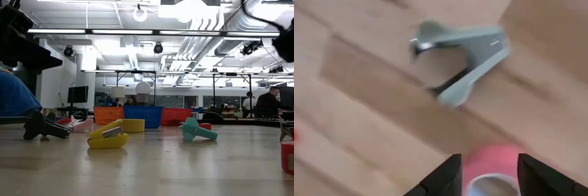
Prompt: Straight-line distance, gripper fingertips to the grey staple remover at <485, 49> in m? No need to be exact.
Response: 0.08 meters

